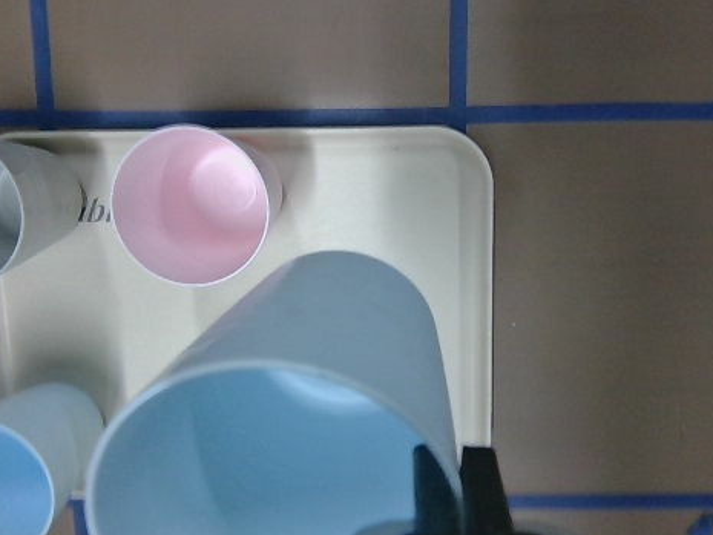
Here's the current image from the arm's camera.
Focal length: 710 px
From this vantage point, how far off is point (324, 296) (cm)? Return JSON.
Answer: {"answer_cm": 16.6}
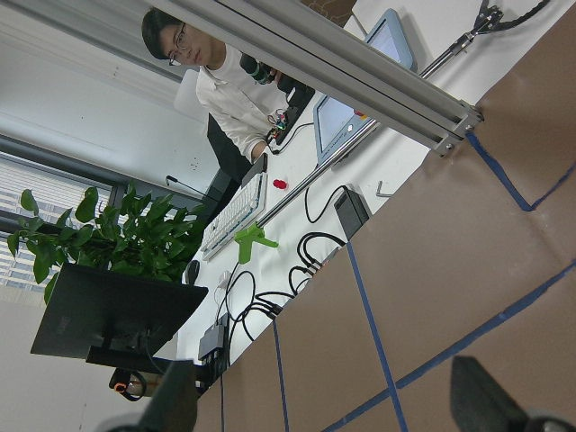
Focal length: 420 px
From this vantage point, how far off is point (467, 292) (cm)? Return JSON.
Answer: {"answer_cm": 45.2}
